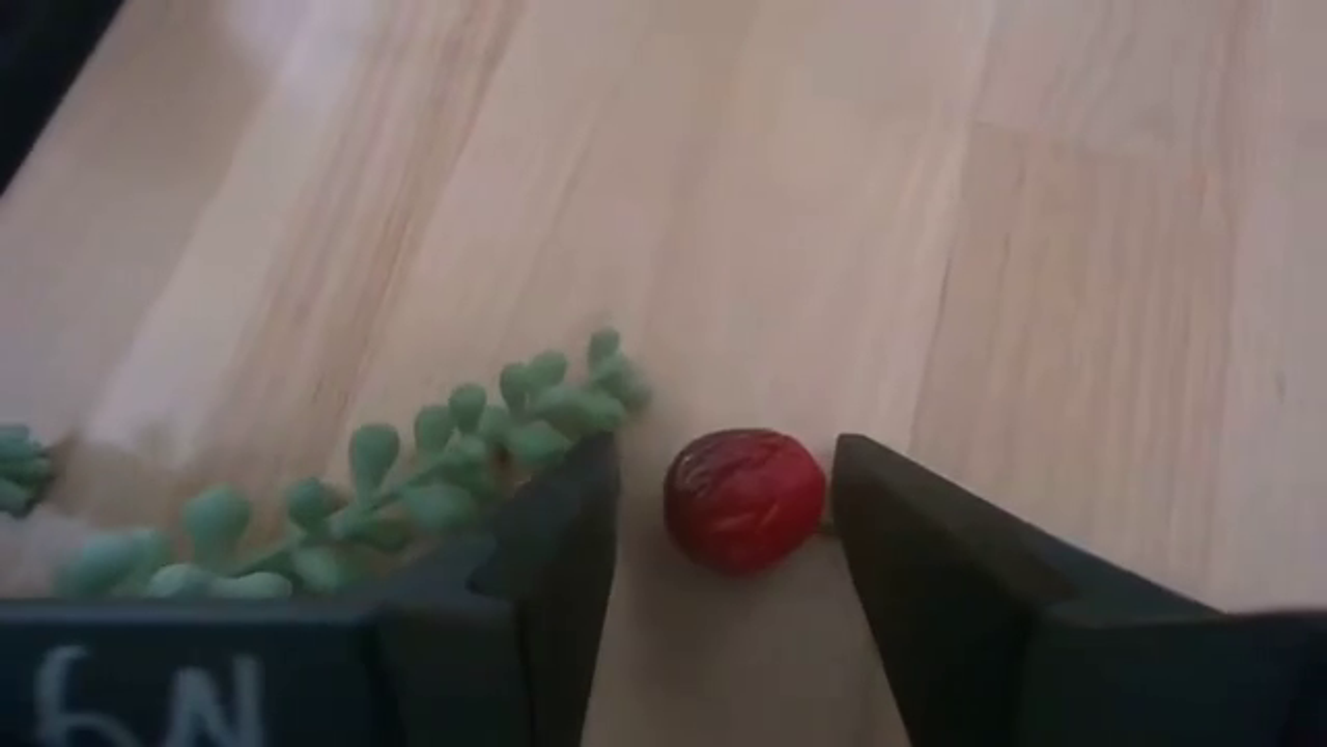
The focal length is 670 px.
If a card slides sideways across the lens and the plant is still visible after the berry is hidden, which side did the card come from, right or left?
right
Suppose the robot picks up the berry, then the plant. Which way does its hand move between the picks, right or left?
left
